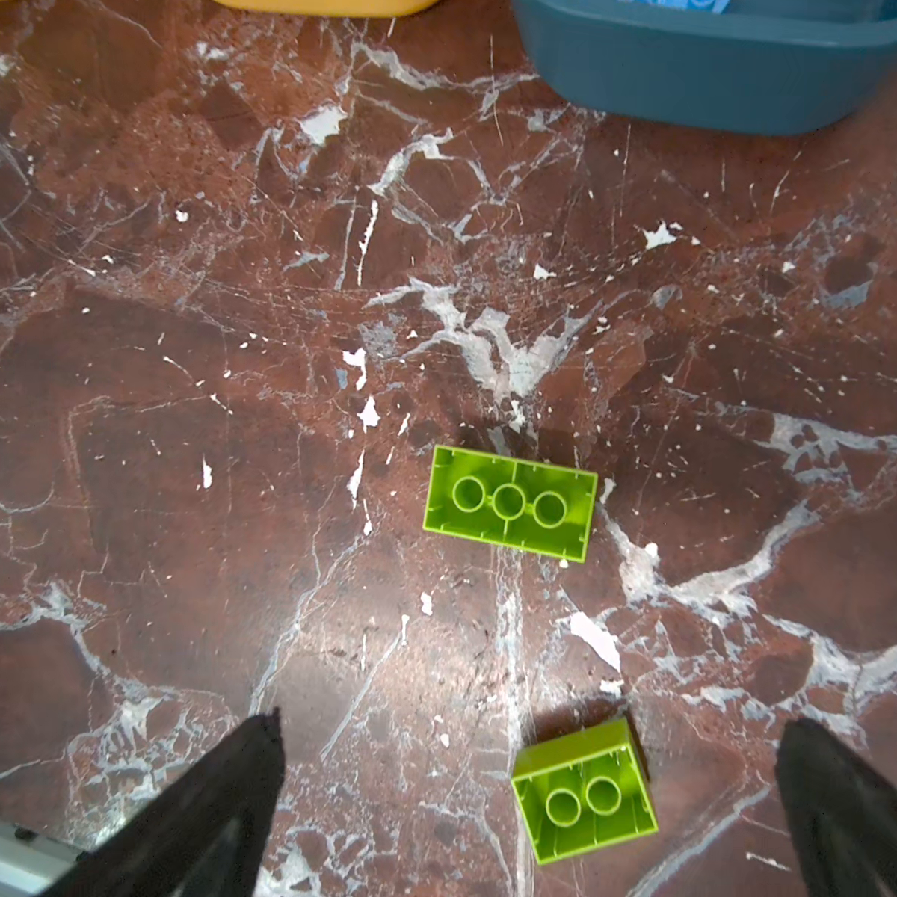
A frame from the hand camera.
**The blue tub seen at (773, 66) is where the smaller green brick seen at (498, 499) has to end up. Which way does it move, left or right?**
right

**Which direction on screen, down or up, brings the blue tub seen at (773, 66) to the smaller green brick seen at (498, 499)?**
down

